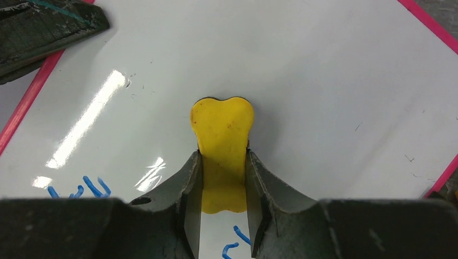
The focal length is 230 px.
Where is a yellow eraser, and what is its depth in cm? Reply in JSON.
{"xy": [222, 129], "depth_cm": 13.4}
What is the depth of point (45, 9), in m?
0.124
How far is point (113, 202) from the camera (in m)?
0.034
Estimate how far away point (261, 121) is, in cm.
15.4
